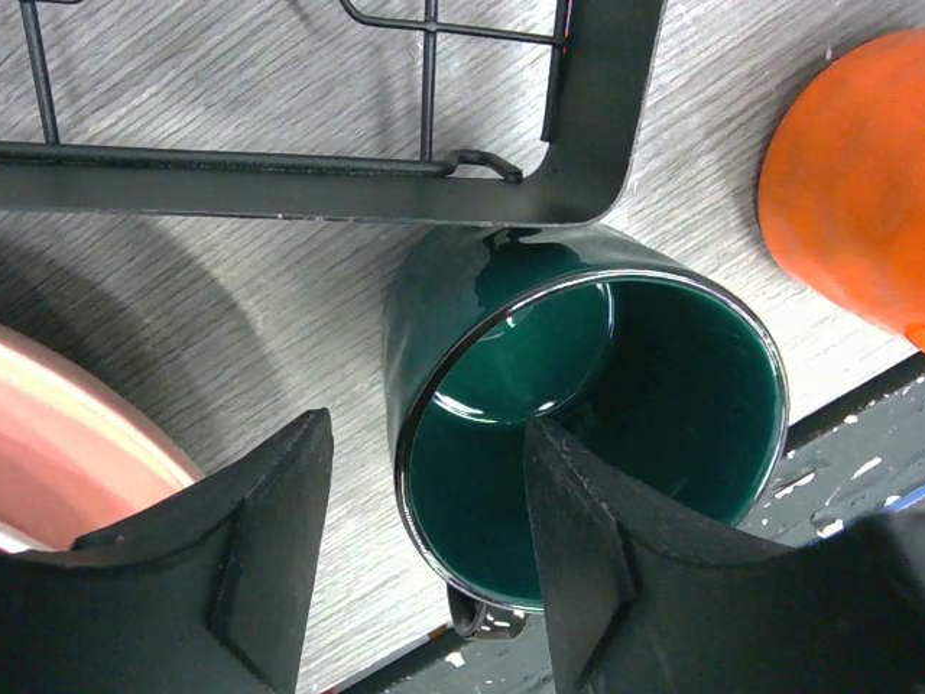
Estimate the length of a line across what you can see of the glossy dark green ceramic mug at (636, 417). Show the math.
Actual size ≈ 8.8 cm
Edge pixels: (389, 420), (787, 416)
Apparent size = √((787 - 389)² + (420 - 416)²) = 398 px
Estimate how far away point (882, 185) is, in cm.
15.2
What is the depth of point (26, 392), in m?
0.14
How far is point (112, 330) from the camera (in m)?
0.19
